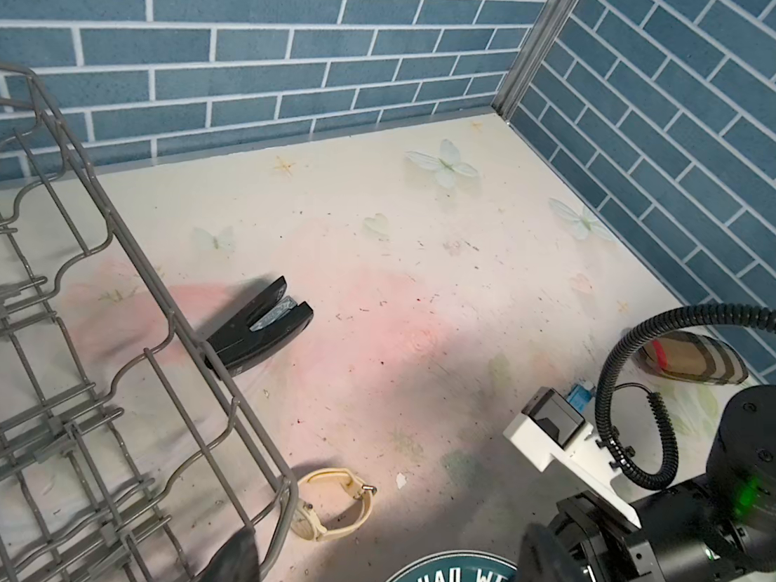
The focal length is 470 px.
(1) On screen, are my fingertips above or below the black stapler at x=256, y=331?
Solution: Below.
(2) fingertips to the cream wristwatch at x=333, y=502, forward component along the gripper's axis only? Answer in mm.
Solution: ~192 millimetres.
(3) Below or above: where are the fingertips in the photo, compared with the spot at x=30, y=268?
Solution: Below.
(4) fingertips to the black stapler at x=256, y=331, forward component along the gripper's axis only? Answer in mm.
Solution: ~276 millimetres.
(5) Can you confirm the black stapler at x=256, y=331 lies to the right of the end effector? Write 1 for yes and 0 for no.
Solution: 0
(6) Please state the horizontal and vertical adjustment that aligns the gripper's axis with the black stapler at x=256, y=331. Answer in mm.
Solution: 115 millimetres left / 145 millimetres down.
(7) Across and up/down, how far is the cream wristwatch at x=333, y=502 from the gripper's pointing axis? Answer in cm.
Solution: 4.4 centimetres left / 23.9 centimetres down.
